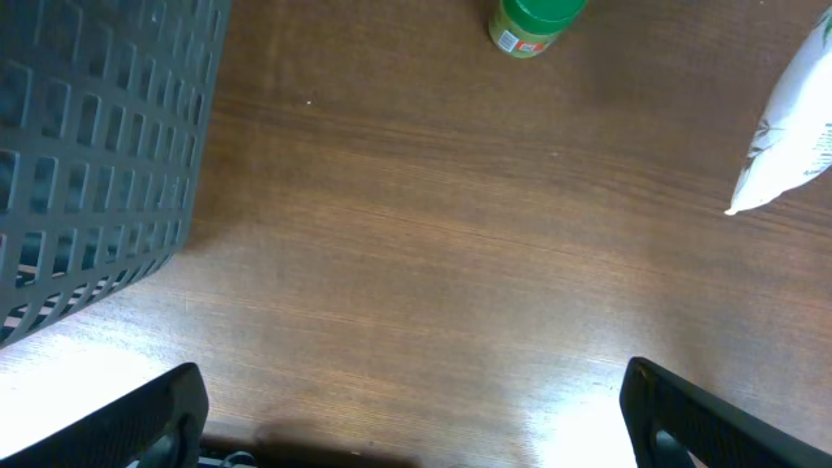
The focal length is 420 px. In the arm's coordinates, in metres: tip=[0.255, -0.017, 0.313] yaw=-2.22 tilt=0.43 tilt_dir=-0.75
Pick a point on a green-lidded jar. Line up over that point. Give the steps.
Green-lidded jar: pixel (529, 21)
Going straight down, the gripper lands at: (402, 260)
Gap right in the picture ~ 0.101 m
Gap up in the picture ~ 0.204 m
Picture right, in the arm's axes = (cos(yaw), sin(yaw)) = (cos(-2.22), sin(-2.22)) = (-0.605, -0.797)
Picture up, in the arm's axes = (-sin(yaw), cos(yaw)) = (0.797, -0.605)
Move = gap right * picture right + gap up * picture up = 0.101 * (-0.605, -0.797) + 0.204 * (0.797, -0.605) = (0.101, -0.204) m
Goal = tip + move = (0.255, -0.017) + (0.101, -0.204) = (0.356, -0.221) m
Distance to move = sqrt(0.101**2 + (-0.204)**2) = 0.228 m
Lined up before moving (within 0.02 m)? 0.228 >= 0.02, so no
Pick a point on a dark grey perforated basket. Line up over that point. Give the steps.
Dark grey perforated basket: pixel (108, 60)
Going straight down, the gripper lands at: (402, 260)
Gap right in the picture ~ -0.162 m
Gap up in the picture ~ 0.124 m
Picture right, in the arm's axes = (cos(yaw), sin(yaw)) = (cos(-2.22), sin(-2.22)) = (-0.605, -0.797)
Picture up, in the arm's axes = (-sin(yaw), cos(yaw)) = (0.797, -0.605)
Move = gap right * picture right + gap up * picture up = -0.162 * (-0.605, -0.797) + 0.124 * (0.797, -0.605) = (0.197, 0.054) m
Goal = tip + move = (0.255, -0.017) + (0.197, 0.054) = (0.452, 0.037) m
Distance to move = sqrt(0.197**2 + 0.054**2) = 0.204 m
Lined up before moving (within 0.02 m)? 0.204 >= 0.02, so no
